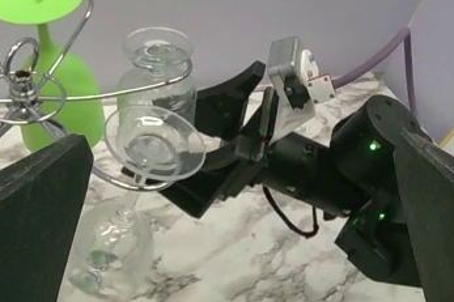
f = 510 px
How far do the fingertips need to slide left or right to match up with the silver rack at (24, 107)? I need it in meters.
Looks like 0.163 meters left.
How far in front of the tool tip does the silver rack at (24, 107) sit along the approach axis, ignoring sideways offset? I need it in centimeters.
Approximately 13.4 centimeters.
